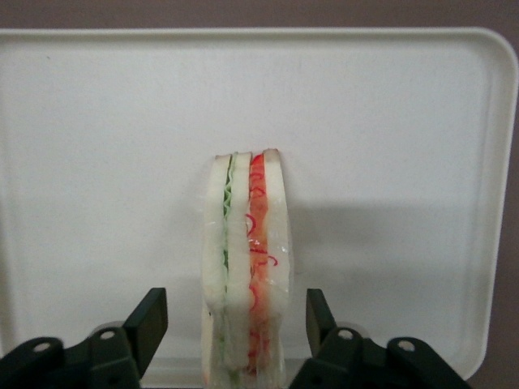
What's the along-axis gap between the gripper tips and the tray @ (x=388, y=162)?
The approach depth from the fingertips to the tray @ (x=388, y=162) is about 0.078 meters.

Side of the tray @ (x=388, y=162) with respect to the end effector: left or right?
Aligning the TCP with the tray @ (x=388, y=162) requires a shift to the right.

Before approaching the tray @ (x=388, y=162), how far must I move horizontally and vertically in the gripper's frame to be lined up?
The alignment correction needed for the tray @ (x=388, y=162) in the end effector's frame is 0.106 meters right and 0.067 meters up.

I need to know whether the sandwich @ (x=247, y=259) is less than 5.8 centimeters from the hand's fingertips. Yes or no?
yes

